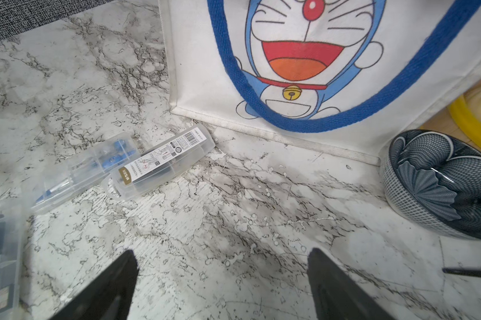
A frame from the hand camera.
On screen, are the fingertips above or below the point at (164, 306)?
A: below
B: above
B: above
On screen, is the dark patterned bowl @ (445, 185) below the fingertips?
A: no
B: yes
A: no
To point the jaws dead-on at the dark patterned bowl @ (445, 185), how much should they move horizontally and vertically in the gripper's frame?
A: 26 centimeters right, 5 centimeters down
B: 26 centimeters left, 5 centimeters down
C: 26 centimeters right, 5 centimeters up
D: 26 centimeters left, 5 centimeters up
A: 26 centimeters right, 5 centimeters down
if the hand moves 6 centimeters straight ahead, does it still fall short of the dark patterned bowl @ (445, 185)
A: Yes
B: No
A: Yes
